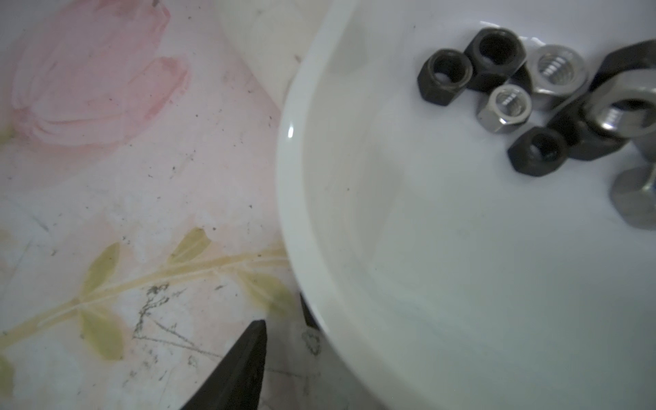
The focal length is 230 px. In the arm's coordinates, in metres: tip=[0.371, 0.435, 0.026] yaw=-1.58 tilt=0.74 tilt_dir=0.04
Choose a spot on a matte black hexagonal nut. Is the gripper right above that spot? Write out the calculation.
Matte black hexagonal nut: at (591, 144)
Where the gripper would land: (326, 329)
Offset right in the picture ≈ 0.115 m
Offset up in the picture ≈ 0.072 m
Picture right, in the arm's axes = (cos(yaw), sin(yaw)) = (cos(-1.58), sin(-1.58)) = (-0.009, -1.000)
Picture up, in the arm's axes = (-sin(yaw), cos(yaw)) = (1.000, -0.009)
Move = offset right * picture right + offset up * picture up = 0.115 * (-0.009, -1.000) + 0.072 * (1.000, -0.009) = (0.071, -0.116) m
New position = tip + move = (0.371, 0.435) + (0.071, -0.116) = (0.442, 0.319) m
Distance to move = sqrt(0.071^2 + (-0.116)^2) = 0.136 m
Lined up (within 0.02 m)? 0.136 >= 0.02, so no
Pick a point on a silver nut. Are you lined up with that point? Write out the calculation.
Silver nut: at (506, 108)
Where the gripper would land: (326, 329)
Offset right in the picture ≈ 0.087 m
Offset up in the picture ≈ 0.093 m
Picture right, in the arm's axes = (cos(yaw), sin(yaw)) = (cos(-1.58), sin(-1.58)) = (-0.009, -1.000)
Picture up, in the arm's axes = (-sin(yaw), cos(yaw)) = (1.000, -0.009)
Move = offset right * picture right + offset up * picture up = 0.087 * (-0.009, -1.000) + 0.093 * (1.000, -0.009) = (0.092, -0.088) m
New position = tip + move = (0.371, 0.435) + (0.092, -0.088) = (0.463, 0.347) m
Distance to move = sqrt(0.092^2 + (-0.088)^2) = 0.127 m
Lined up (within 0.02 m)? 0.127 >= 0.02, so no
